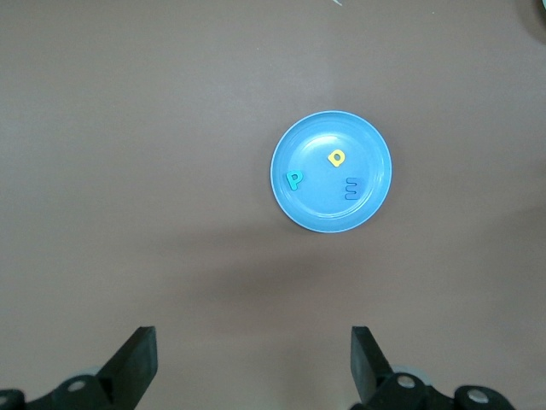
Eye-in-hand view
(1) Can you tell how far pixel (x=246, y=67) is from the camera?
Solution: 52.6 cm
(2) Pixel (x=326, y=49): more than 30 cm from the lens or not? (yes/no)
Solution: yes
(3) Depth reading at pixel (x=258, y=162)?
Solution: 55.2 cm
(4) What depth does the camera see pixel (x=531, y=347) at?
Solution: 62.9 cm
(5) How long would a straight line from pixel (x=258, y=162) to pixel (x=246, y=67) be?
Solution: 15.3 cm
